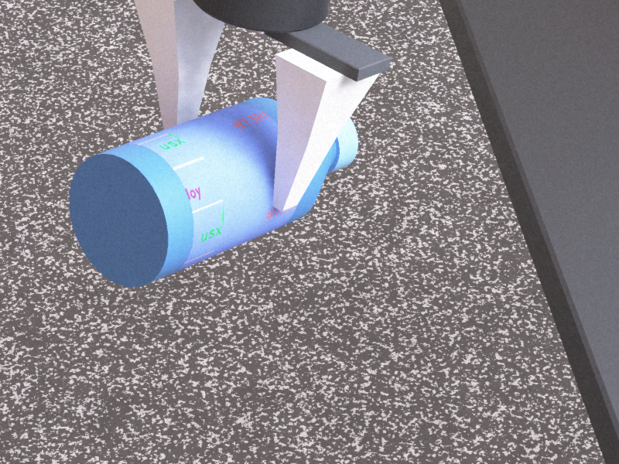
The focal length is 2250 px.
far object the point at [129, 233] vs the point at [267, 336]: the point at [267, 336]
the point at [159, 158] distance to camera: 91.1 cm
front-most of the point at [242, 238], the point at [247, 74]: the point at [242, 238]
